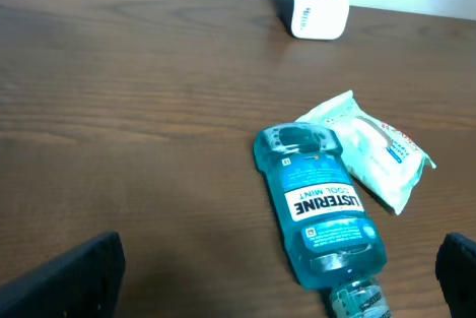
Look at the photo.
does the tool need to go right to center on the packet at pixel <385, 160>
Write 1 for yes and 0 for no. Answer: 1
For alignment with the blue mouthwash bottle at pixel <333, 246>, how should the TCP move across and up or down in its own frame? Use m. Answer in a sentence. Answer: Go 0.036 m right and 0.084 m down.
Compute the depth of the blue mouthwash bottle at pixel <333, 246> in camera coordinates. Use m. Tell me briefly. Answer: Roughly 0.211 m.
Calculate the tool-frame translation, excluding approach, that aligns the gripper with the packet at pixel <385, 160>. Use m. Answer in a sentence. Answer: It's 0.093 m right and 0.073 m down.
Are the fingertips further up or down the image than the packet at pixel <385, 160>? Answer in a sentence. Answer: The fingertips are further down in the image.
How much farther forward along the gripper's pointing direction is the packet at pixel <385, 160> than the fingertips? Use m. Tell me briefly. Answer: About 0.178 m along the axis.
